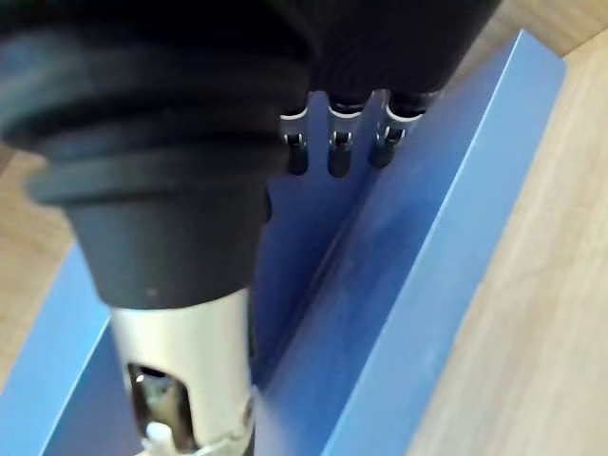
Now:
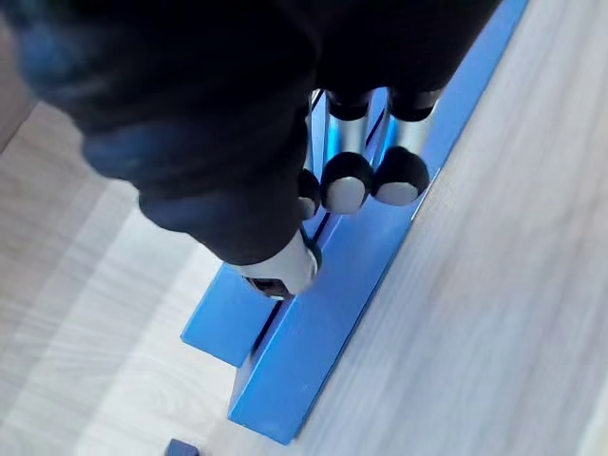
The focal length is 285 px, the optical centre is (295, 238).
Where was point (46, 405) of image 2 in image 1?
out of view
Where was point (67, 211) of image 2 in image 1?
[36, 298]
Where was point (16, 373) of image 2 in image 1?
out of view
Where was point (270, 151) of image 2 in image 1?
on the gripper
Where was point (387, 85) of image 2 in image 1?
on the gripper
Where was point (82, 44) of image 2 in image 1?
on the gripper
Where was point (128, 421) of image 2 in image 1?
out of view
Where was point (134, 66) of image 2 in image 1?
on the gripper
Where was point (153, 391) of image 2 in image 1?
out of view
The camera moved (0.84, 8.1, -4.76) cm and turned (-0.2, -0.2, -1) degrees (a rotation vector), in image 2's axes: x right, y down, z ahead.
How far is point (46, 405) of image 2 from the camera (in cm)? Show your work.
Same point in image 1: out of view, so can't triangulate
Estimated depth ≈ 32.4 cm
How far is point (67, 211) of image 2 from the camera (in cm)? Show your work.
Same point in image 1: (36, 298)
Lens distortion: small
With the camera's turn undone = (36, 298) rotated by (0.2, 0.2, 1) degrees = (37, 292)
Disparity in y = 292 - 211 = 81 px
Pixels from centre = 292 - 238 = 54 px
Depth = (focal length * move down - pixels from centre * move ahead) / disparity = (285 * 8.1 - 54 * (-4.76)) / 81 = (2308.5 - (-257.04)) / 81 = 2565.54 / 81 = 31.7 cm
